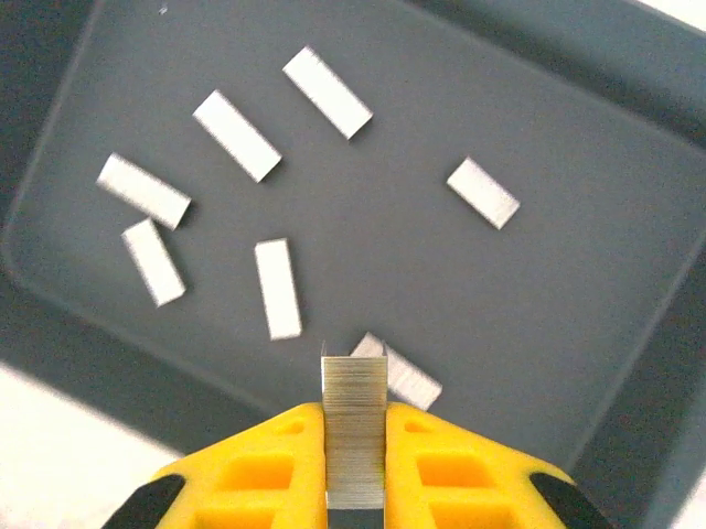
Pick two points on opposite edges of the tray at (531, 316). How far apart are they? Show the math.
Actual size ≈ 24.8 cm
Opposite edges: (69, 76), (635, 356)
Apparent size = √((635 − 69)² + (356 − 76)²) = 631 px
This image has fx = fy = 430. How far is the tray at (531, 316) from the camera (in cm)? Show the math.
Distance = focal length × actual size / apparent size = 430 × 24.8 / 631 = 16.9 cm
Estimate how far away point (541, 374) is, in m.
0.17
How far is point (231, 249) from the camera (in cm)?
17.1
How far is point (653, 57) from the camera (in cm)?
13.2
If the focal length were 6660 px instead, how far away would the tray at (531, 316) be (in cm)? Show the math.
Distance = focal length × actual size / apparent size = 6660 × 24.8 / 631 = 261.8 cm
